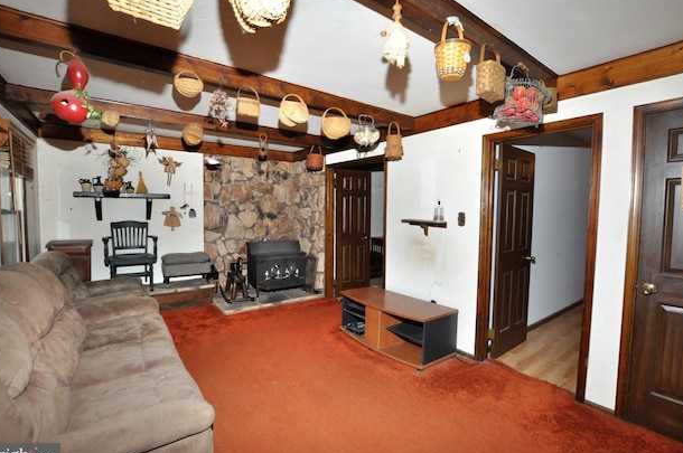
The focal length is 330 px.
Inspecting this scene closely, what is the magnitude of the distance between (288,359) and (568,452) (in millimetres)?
2072

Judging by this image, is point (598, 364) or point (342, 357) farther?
point (342, 357)

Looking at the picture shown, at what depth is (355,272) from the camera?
5228 mm

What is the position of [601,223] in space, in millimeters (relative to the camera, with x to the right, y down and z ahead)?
(1778, -21, 2258)

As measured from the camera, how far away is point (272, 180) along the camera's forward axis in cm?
564

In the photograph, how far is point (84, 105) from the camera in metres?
1.82

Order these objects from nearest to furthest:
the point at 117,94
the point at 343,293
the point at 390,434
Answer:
the point at 390,434 → the point at 117,94 → the point at 343,293

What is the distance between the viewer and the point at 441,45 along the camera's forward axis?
1.47 metres

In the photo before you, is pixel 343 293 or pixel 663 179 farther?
pixel 343 293

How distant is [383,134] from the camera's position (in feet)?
12.7

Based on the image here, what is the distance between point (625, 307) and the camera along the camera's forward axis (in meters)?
2.15

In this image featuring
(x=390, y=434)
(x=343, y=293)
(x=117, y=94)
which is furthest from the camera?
(x=343, y=293)

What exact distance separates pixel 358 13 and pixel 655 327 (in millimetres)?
2543

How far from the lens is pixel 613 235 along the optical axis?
7.25ft

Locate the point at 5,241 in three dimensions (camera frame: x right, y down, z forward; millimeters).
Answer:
(-2796, 123, 2744)

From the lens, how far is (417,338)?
289 cm

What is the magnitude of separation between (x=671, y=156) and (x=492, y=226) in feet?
4.04

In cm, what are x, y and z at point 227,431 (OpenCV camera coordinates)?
(-69, 124, 199)

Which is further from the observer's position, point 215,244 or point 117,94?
point 215,244

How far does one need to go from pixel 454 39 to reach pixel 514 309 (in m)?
2.74

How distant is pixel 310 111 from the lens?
3.17m

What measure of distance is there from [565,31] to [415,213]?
81.2 inches

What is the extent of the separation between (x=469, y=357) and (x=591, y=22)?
2.64 meters
